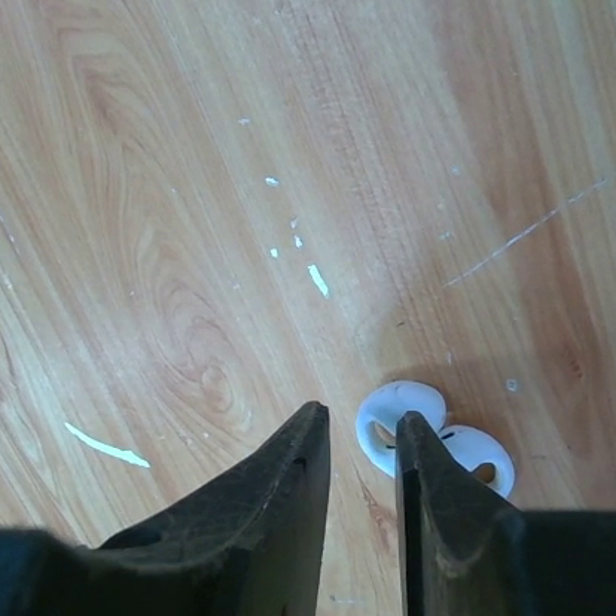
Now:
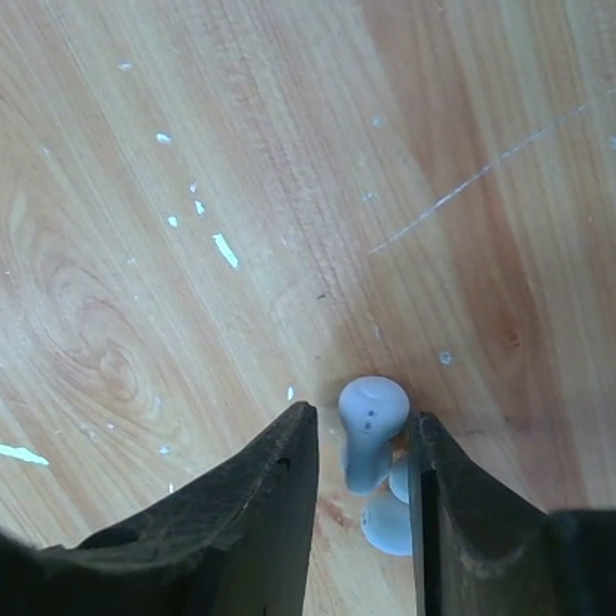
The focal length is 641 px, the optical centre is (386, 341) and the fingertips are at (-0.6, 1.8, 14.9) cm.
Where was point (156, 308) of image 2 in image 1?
[255, 329]
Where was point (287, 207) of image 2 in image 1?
[374, 243]
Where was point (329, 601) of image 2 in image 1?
[388, 601]
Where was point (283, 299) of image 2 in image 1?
[366, 325]
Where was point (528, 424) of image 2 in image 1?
[589, 453]
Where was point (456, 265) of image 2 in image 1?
[523, 299]
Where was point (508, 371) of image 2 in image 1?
[570, 400]
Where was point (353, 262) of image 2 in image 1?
[430, 293]
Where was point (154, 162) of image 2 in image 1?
[262, 202]
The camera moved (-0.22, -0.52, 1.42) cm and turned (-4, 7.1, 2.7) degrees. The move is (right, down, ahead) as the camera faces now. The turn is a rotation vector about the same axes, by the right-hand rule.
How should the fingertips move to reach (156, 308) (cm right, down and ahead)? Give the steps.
Match in image 1: (255, 329)
Lens distortion: small
With the camera's turn undone = (255, 329) rotated by (4, -7.1, -2.7) degrees = (168, 291)
Disparity in y = 291 - 308 = -17 px
Pixels from centre = 291 - 341 = -50 px
Depth = (focal length * move down - pixels from centre * move ahead) / disparity = (641 * (-0.52) - (-50) * 1.42) / (-17) = (-333.32 - (-71)) / (-17) = -262.32 / (-17) = 15.4 cm
Right of the camera = (x - centre x) * depth / focal length = (156 - 386) * 15.4 / 641 = -5.5 cm
Down from the camera = (y - centre y) * depth / focal length = (308 - 341) * 15.4 / 641 = -0.8 cm
From the fingertips = (right, down, depth) - fingertips = (-5.5, -0.8, 15.4) - (-0.6, 1.8, 14.9) = (-4.9, -2.6, 0.5) cm
Would the fingertips close on that exact spot? no
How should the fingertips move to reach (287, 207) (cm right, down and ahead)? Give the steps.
Match in image 1: (374, 243)
Lens distortion: small
With the camera's turn undone = (374, 243) rotated by (4, -7.1, -2.7) degrees = (287, 198)
Disparity in y = 198 - 207 = -9 px, too small to triangulate
Depth by eye ~ 13.4 cm
Right of the camera = (x - centre x) * depth / focal length = (287 - 386) * 13.4 / 641 = -2.1 cm
Down from the camera = (y - centre y) * depth / focal length = (207 - 341) * 13.4 / 641 = -2.8 cm
From the fingertips = (right, down, depth) - fingertips = (-2.1, -2.8, 13.4) - (-0.6, 1.8, 14.9) = (-1.5, -4.6, -1.5) cm
Would the fingertips close on that exact spot? no
